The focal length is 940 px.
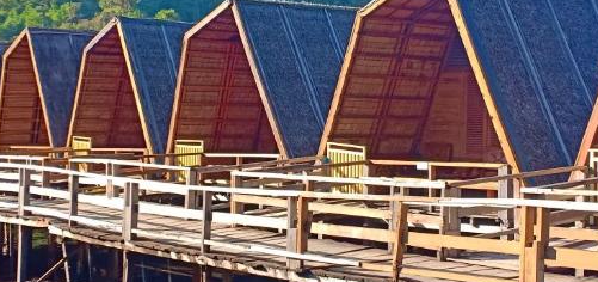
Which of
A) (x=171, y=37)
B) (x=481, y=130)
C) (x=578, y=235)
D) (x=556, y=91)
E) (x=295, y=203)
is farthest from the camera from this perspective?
(x=171, y=37)

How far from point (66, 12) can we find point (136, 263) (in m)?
41.4

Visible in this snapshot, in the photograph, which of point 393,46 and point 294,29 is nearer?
point 393,46

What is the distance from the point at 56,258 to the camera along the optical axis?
23.9m

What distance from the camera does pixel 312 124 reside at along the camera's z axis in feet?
61.0

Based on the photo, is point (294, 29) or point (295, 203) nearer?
point (295, 203)

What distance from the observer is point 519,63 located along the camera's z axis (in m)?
14.9

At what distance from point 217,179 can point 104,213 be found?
3015mm

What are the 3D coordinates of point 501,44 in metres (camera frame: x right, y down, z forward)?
(3.19, -1.51, 14.84)

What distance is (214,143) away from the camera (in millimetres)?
21808

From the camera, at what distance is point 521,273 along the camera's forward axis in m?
8.69

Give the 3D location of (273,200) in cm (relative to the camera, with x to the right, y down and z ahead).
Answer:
(-42, 98, 1565)

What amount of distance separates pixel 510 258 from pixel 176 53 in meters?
14.0

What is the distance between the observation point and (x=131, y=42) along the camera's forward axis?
2293 cm

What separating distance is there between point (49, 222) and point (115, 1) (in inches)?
1787

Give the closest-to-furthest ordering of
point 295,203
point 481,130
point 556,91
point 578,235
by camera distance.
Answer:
point 578,235
point 295,203
point 556,91
point 481,130

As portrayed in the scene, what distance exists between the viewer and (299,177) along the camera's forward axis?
44.2 feet

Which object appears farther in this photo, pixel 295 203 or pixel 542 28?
pixel 542 28

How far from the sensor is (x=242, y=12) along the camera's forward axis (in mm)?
19306

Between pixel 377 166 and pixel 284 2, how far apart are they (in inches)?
206

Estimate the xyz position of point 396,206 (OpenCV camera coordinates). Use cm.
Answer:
(104, 69, 1000)

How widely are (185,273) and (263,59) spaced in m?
4.78

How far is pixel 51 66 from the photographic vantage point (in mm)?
26565
